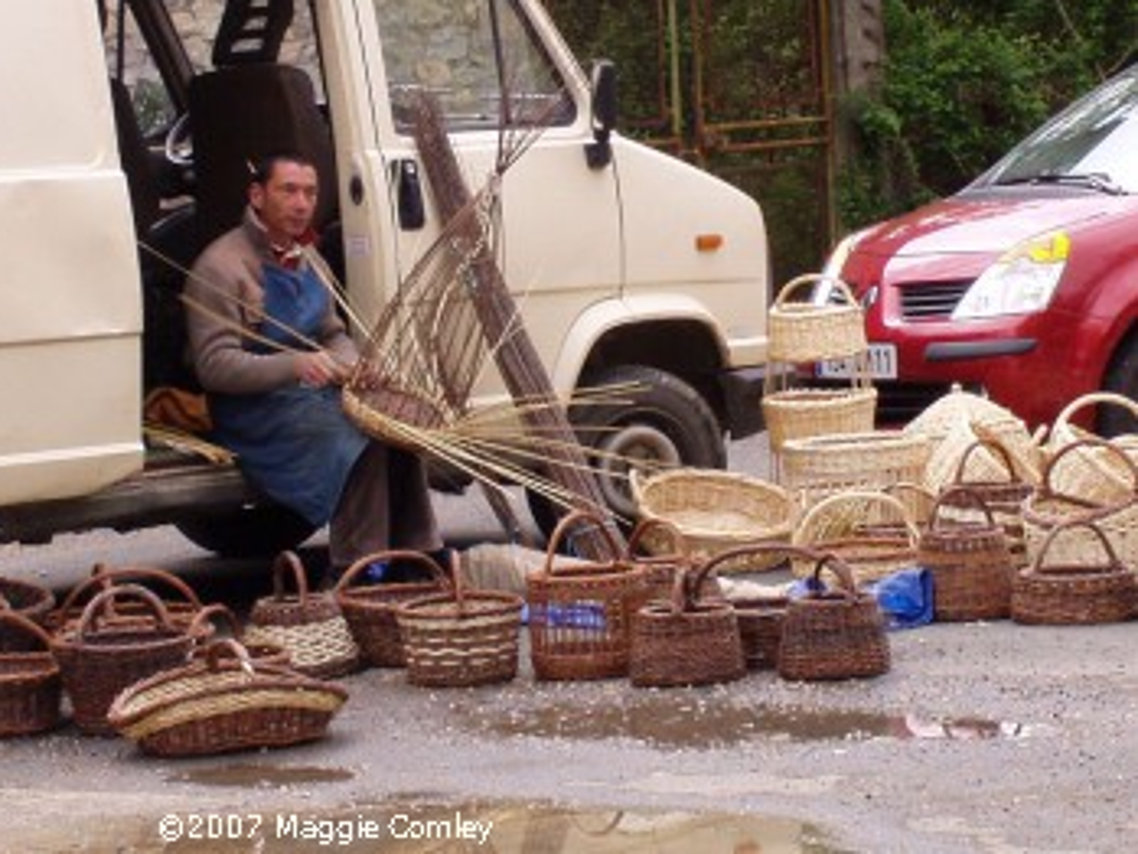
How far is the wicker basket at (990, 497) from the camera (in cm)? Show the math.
Endpoints: (945, 489), (1026, 551)
Real size ≈ 31.3 cm
Size in pixels = √((1026 - 945)² + (551 - 489)²) = 102 px
Focal length ≈ 5310 px
Depth = focal length × real size / size in pixels = 5310 × 31.3 / 102 = 1629.4 cm
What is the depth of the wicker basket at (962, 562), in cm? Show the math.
Endpoints: (967, 488), (967, 622)
Real size ≈ 38.5 cm
Size in pixels = 622 - 488 = 134 px
Depth = focal length × real size / size in pixels = 5310 × 38.5 / 134 = 1525.6 cm
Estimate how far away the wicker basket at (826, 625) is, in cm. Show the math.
Endpoints: (831, 553), (831, 681)
Real size ≈ 33.8 cm
Size in pixels = 681 - 553 = 128 px
Depth = focal length × real size / size in pixels = 5310 × 33.8 / 128 = 1402.2 cm
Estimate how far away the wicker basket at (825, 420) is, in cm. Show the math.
Endpoints: (764, 424), (877, 400)
Real size ≈ 39.4 cm
Size in pixels = √((877 - 764)² + (424 - 400)²) = 116 px
Depth = focal length × real size / size in pixels = 5310 × 39.4 / 116 = 1803.6 cm
